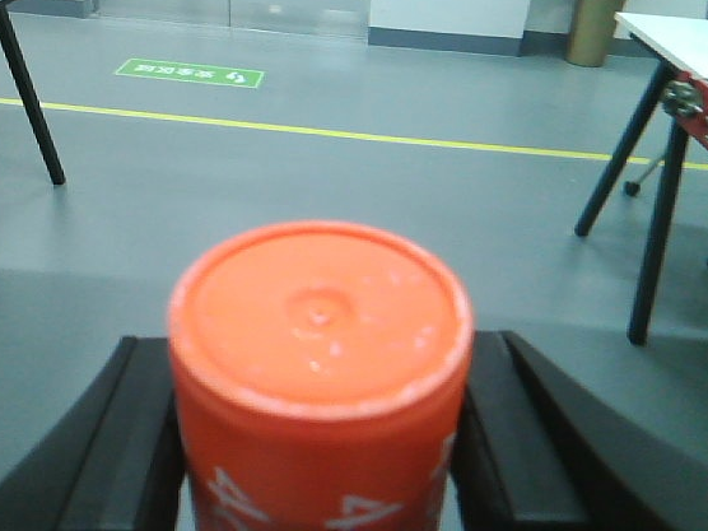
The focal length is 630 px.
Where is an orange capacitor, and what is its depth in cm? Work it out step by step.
Position in the image: (320, 315)
Opposite edges: (173, 376), (467, 376)
Span in the image = 467 - 173 = 294 px
Real span ~ 4.0 cm
Distance from the camera = focal length * real span / span in the image = 630 * 4.0 / 294 = 8.6 cm
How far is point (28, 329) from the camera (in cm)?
161.1
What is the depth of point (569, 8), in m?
3.905
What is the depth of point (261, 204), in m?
2.228
